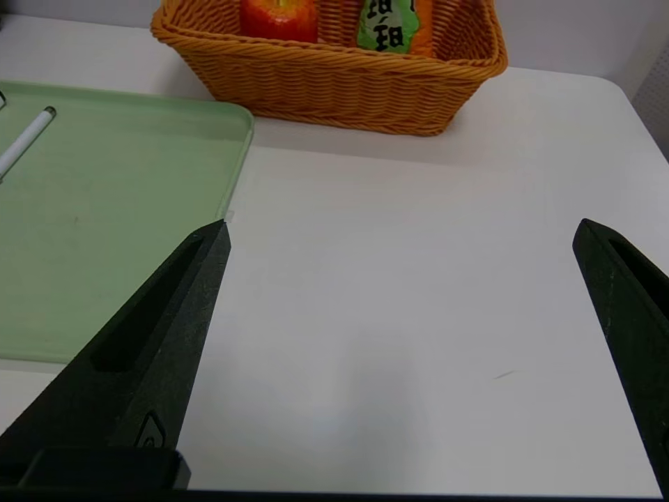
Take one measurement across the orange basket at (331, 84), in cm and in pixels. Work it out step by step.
Physical span ≈ 26.4 cm
Opposite edges: (191, 67), (505, 67)
Span in the image = 505 - 191 = 314 px
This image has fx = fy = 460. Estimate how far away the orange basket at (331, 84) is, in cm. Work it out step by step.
Distance = focal length * physical span / span in the image = 460 * 26.4 / 314 = 38.7 cm
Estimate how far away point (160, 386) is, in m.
0.08
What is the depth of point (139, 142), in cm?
38.9
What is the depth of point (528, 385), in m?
0.27
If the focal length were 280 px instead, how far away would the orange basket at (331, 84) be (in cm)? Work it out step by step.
Distance = focal length * physical span / span in the image = 280 * 26.4 / 314 = 23.5 cm
